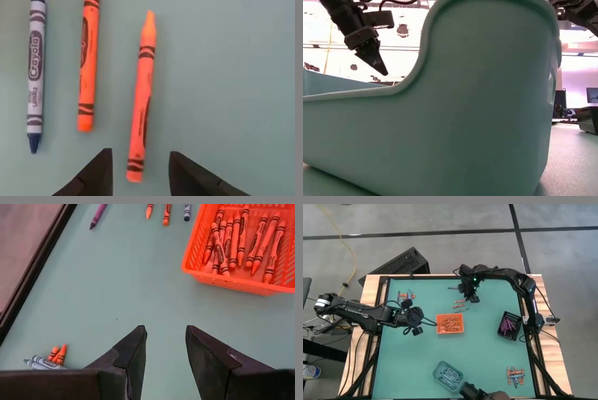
In this picture, the blue crayon located at (35,71) is left of the gripper or right?
A) left
B) right
Answer: A
Straight-line distance, gripper fingertips to the orange crayon located at (140,101)?
A) 3.3 centimeters
B) 1.5 centimeters
C) 2.2 centimeters
D) 4.8 centimeters
Answer: A
How far must you still advance to be level with the blue crayon located at (35,71)?
A) 10.7 centimeters
B) 18.0 centimeters
C) 6.4 centimeters
D) 3.8 centimeters
Answer: D
